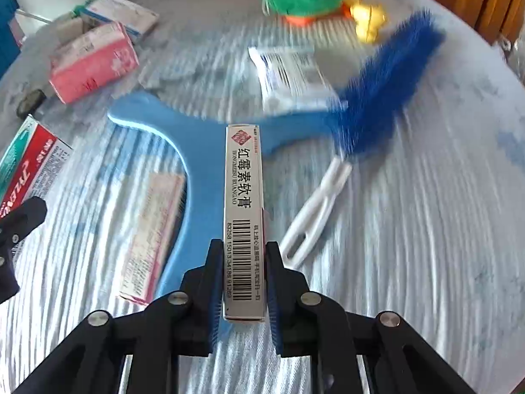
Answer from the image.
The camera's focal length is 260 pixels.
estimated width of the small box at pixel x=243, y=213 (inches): 0.7
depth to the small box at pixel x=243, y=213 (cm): 11.6
